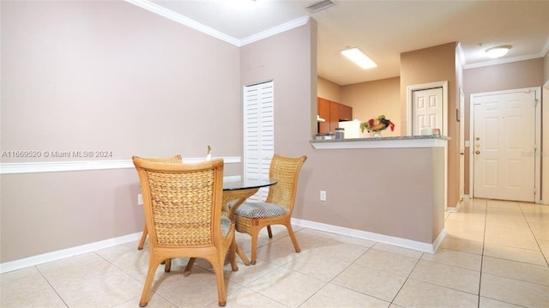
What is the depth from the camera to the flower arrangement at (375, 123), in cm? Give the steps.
Edge pixels: (359, 125), (393, 123)
Actual size across the line of sight ~ 38.0 cm
Size in the image = sqrt((393 - 359)**2 + (125 - 123)**2) = 34 px
Focal length ~ 260 px
Distance = focal length * actual size / size in the image = 260 * 38.0 / 34 = 290.6 cm
